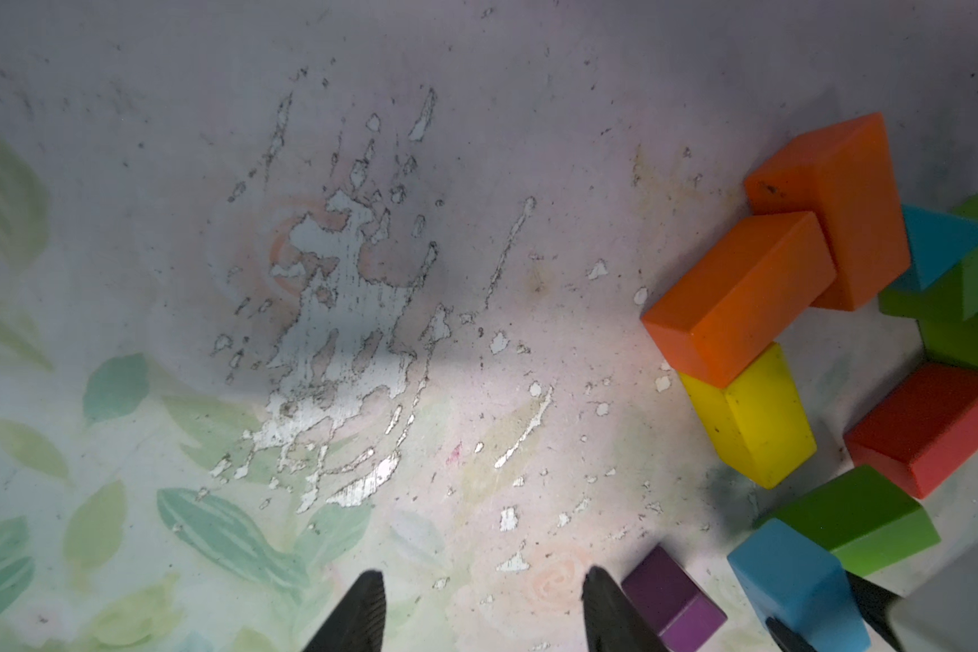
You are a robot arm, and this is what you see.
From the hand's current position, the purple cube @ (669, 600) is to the right.
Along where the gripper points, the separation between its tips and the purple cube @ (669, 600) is 0.044 m.
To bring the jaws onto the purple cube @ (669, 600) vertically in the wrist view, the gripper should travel 0.087 m down.
